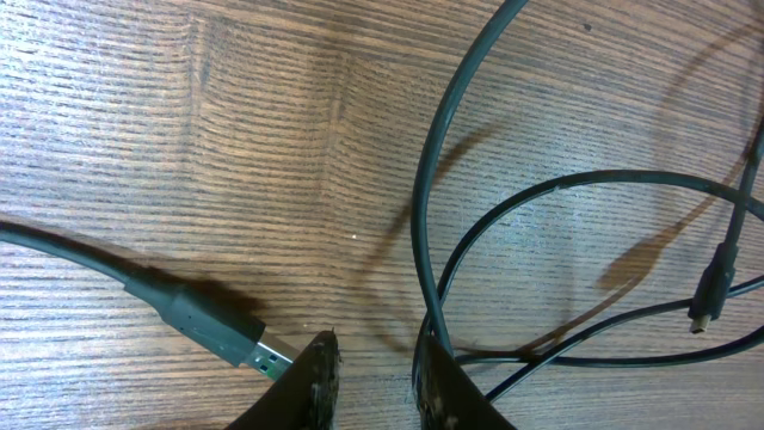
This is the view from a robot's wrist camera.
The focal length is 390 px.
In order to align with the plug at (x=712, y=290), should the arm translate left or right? Right.
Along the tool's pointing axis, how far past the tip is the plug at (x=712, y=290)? 2.5 in.
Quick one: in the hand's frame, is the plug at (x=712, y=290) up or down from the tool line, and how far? Down by 1.1 in.
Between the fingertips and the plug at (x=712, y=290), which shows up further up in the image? The plug at (x=712, y=290).
